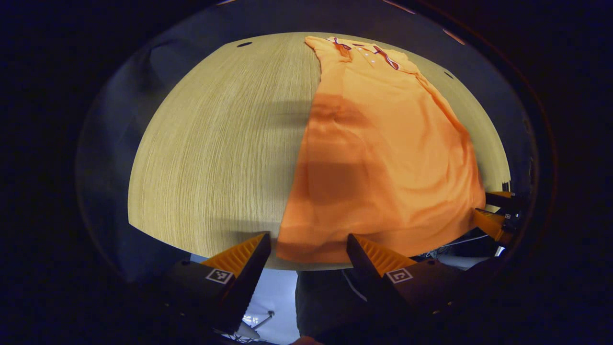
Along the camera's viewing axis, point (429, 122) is 17 cm out.
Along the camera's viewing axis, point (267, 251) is 13 cm out.
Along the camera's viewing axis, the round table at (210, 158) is 17 cm out.
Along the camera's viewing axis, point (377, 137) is 17 cm out.
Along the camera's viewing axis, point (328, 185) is 15 cm out.
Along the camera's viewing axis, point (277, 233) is 14 cm out.
